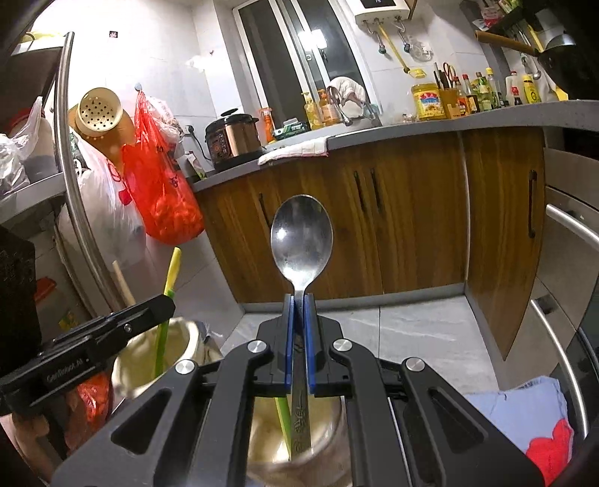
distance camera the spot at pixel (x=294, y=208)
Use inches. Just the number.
5.0
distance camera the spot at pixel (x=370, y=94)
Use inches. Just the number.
46.0
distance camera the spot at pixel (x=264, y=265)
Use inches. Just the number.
43.7
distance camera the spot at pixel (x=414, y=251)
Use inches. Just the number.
34.4
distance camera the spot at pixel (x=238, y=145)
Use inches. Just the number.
40.3
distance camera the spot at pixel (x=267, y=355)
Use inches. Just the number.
3.0
